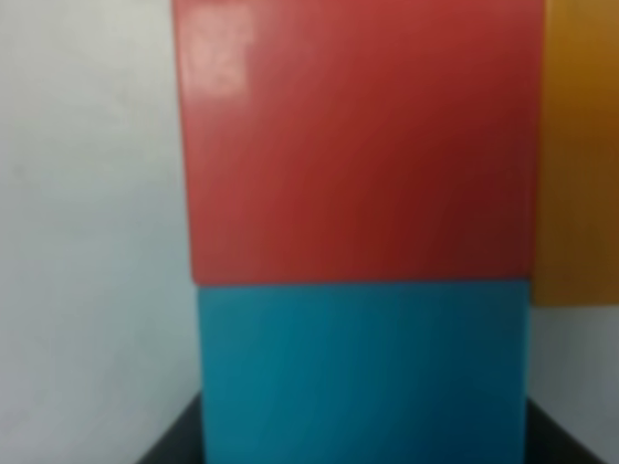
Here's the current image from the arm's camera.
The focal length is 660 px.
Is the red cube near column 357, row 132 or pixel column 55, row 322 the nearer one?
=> the red cube near column 357, row 132
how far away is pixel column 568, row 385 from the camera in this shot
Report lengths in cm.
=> around 10.7 cm
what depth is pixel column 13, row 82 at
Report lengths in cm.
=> around 10.1 cm
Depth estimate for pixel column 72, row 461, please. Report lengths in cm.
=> around 11.2 cm
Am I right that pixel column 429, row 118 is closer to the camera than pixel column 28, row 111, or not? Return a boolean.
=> true
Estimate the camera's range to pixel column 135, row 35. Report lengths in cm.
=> around 10.1 cm
